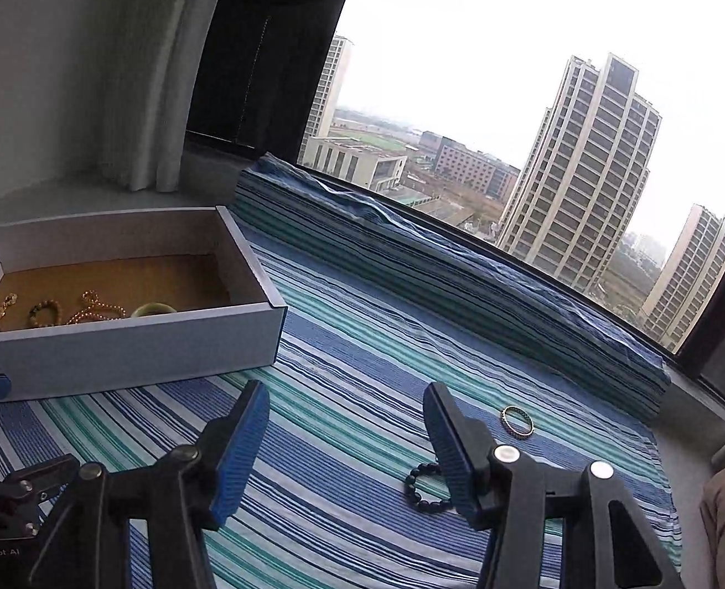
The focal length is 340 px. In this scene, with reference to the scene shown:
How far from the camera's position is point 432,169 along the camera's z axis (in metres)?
0.788

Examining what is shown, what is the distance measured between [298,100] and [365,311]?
0.591 m

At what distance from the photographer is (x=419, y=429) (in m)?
0.421

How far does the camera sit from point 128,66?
0.592 metres

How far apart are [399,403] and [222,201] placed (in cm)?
67.8

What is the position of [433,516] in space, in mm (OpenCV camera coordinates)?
(82, 247, 316)

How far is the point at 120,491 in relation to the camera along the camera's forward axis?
58mm

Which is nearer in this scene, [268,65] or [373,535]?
[373,535]

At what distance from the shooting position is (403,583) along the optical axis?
240 mm

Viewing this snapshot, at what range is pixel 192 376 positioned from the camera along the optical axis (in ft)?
1.214

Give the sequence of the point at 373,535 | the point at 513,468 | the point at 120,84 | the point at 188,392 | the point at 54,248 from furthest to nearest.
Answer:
the point at 120,84, the point at 54,248, the point at 188,392, the point at 373,535, the point at 513,468

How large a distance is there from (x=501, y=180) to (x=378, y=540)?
77.1 cm

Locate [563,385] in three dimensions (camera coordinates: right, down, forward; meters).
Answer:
(0.419, 0.187, 0.600)

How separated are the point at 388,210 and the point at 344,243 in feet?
0.406

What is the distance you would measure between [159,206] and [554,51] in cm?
105.7

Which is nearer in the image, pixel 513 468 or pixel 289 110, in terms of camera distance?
pixel 513 468

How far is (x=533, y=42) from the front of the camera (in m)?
0.573

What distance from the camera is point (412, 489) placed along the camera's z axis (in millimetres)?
335

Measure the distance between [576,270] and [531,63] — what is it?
0.533 metres

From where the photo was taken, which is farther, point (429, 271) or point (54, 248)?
point (429, 271)

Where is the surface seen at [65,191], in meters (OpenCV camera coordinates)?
(-0.822, -0.290, 0.644)

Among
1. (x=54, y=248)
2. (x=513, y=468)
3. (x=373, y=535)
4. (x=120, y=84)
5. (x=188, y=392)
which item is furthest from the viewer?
(x=120, y=84)

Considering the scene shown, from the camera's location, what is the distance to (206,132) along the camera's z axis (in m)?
0.902
